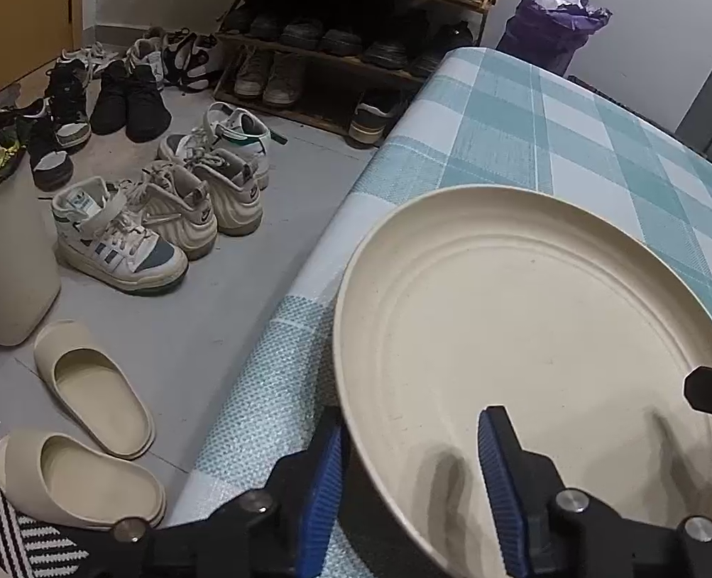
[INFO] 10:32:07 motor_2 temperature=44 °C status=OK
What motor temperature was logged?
44 °C

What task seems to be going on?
The gripper seems to be picking up or placing a cream plate.

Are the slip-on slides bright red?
No, the slip-on slides are beige.

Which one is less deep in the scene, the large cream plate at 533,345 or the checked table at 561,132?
the large cream plate

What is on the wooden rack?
Several shoes are on the wooden rack.

